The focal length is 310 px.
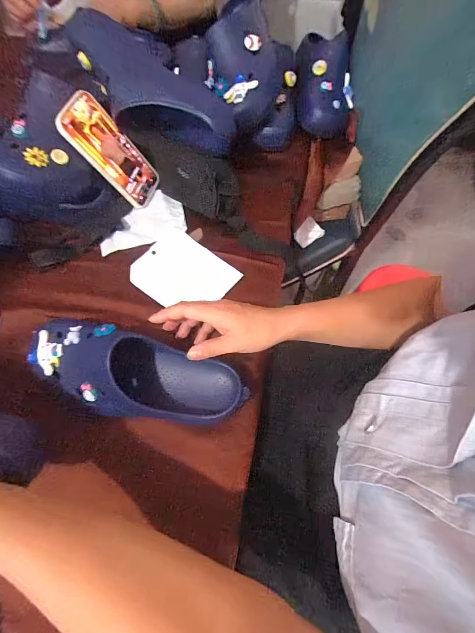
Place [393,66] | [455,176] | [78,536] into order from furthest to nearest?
[455,176], [393,66], [78,536]

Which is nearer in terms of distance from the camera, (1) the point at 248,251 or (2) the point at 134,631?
(2) the point at 134,631

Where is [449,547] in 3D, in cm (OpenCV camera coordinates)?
(11.1, 12.1, 16.1)

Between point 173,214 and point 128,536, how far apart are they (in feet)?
1.497

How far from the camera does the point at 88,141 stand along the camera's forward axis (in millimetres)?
459

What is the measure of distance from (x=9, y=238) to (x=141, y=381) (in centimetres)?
29.5

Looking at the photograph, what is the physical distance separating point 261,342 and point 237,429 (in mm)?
136

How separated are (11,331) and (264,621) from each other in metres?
0.450

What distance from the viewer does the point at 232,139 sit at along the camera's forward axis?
20.62 inches

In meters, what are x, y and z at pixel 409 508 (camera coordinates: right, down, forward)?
(0.105, 0.118, 0.190)

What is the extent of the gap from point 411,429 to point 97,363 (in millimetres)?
331

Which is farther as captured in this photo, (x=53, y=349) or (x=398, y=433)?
(x=53, y=349)

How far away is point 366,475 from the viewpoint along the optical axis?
0.234m

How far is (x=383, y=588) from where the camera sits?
7.19 inches

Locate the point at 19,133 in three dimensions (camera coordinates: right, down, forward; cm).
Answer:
(-29.8, -25.0, 42.3)

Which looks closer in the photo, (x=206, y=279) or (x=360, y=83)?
(x=206, y=279)

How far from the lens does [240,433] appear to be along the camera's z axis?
412mm

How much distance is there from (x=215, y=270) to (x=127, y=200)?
20.0 cm

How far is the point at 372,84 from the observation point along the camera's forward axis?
1.985 ft

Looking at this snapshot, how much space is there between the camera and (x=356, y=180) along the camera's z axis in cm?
64.9

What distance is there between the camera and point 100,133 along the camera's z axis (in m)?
0.474

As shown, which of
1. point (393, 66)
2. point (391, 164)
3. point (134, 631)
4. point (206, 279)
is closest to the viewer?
point (134, 631)

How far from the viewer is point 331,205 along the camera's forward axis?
678 mm
